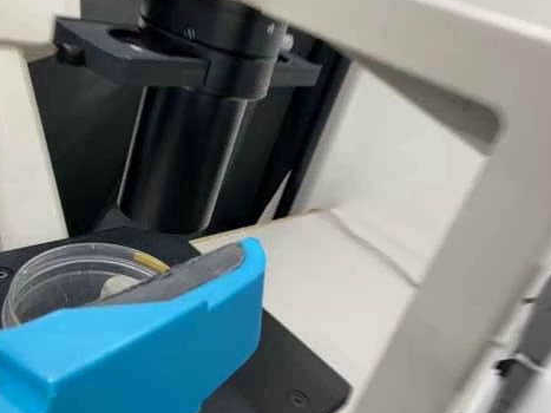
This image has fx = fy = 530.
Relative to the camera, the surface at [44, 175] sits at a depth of 0.352 meters.
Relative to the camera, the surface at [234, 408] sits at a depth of 0.266 meters.
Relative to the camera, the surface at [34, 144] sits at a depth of 0.353 meters.
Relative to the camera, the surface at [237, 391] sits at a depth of 0.278 meters.
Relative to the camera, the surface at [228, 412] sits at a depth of 0.263 meters.
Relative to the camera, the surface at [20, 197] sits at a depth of 0.336 meters.
